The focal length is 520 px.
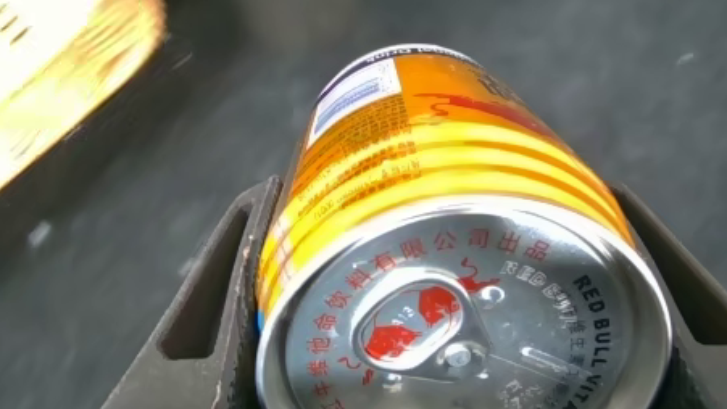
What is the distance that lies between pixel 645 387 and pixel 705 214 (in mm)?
219

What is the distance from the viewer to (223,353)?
7.8 cm

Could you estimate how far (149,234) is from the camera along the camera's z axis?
21.6 cm

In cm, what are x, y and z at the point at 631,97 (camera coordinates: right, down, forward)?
(12.7, -5.1, 24.0)

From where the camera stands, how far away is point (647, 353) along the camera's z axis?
75 mm

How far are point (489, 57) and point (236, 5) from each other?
10.9 cm

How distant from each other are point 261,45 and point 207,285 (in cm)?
14.5

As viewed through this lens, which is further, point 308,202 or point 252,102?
point 252,102

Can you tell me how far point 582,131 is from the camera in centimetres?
23.8

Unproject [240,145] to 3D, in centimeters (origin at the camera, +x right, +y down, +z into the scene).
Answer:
(-5.0, -2.4, 21.8)

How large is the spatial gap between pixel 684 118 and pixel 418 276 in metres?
0.23

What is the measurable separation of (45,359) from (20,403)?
0.067 feet

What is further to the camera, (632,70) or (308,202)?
(632,70)

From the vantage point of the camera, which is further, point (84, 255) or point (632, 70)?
point (632, 70)

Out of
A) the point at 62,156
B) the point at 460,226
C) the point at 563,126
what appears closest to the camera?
the point at 460,226

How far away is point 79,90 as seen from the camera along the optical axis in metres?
0.19

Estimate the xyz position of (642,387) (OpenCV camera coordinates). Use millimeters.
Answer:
(42, 28, 76)

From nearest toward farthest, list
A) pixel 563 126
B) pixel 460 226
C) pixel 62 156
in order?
pixel 460 226, pixel 62 156, pixel 563 126

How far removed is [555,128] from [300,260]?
196 mm

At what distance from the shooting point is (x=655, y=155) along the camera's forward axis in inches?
9.63

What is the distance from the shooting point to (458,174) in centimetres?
7.0

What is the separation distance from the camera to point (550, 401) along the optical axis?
0.265 ft

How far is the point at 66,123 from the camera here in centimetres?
20.2
